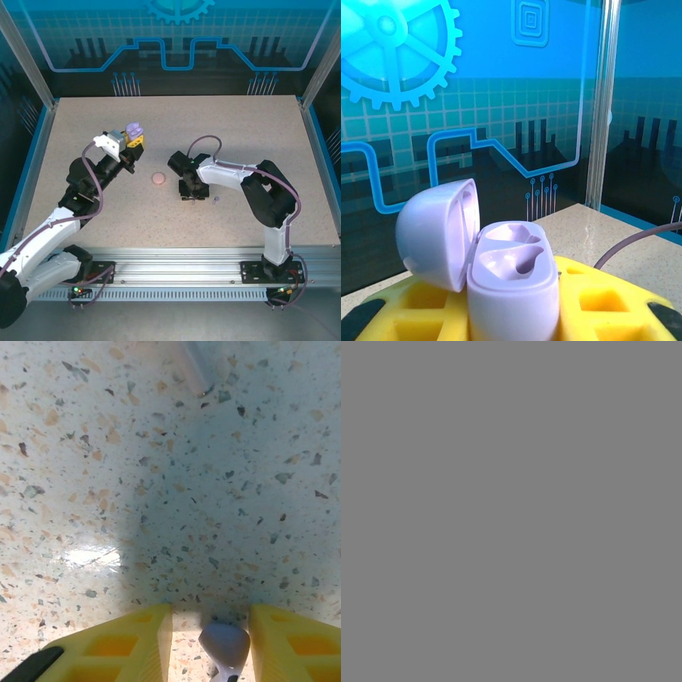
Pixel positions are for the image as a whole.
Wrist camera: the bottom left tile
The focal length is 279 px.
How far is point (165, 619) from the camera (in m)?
0.08
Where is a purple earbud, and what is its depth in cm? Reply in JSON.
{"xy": [224, 645], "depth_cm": 8.4}
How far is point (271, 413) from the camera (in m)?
0.07
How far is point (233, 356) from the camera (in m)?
0.07
